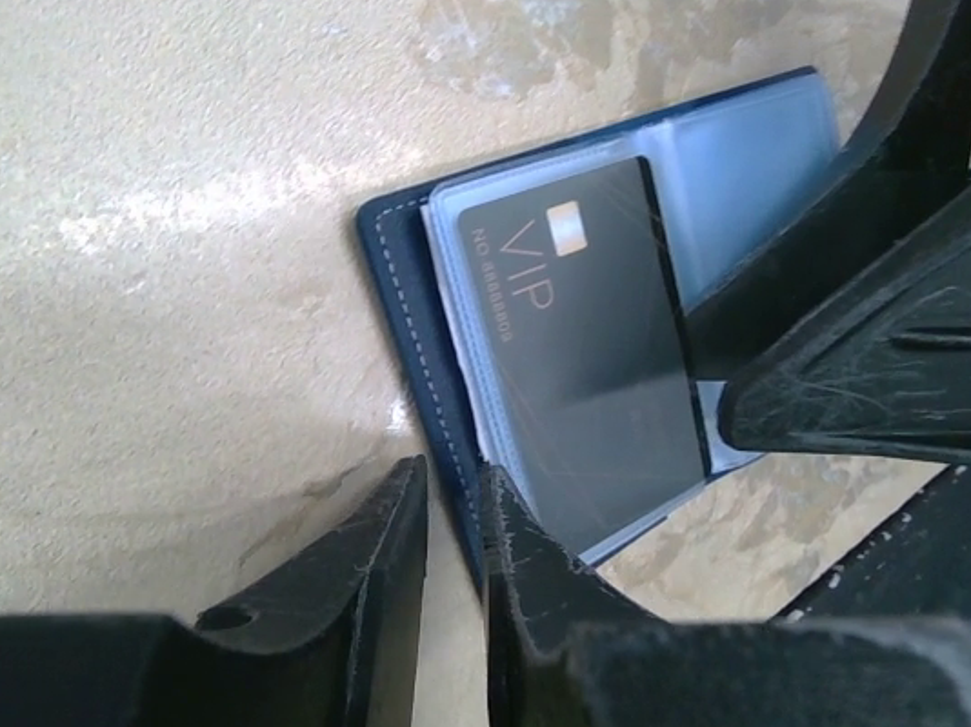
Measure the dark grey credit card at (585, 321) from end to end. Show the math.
Physical size: about 8.4 cm
Edges: (550, 185), (636, 519)
Size in pixels = sqrt((636 - 550)^2 + (519 - 185)^2) = 345 px
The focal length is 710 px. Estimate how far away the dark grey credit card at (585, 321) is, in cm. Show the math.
Distance = focal length * physical size / size in pixels = 710 * 8.4 / 345 = 17.3 cm
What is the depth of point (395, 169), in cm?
14.9
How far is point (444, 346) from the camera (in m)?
0.15
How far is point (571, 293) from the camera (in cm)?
16.3
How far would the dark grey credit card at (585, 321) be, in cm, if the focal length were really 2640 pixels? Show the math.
Distance = focal length * physical size / size in pixels = 2640 * 8.4 / 345 = 64.3 cm
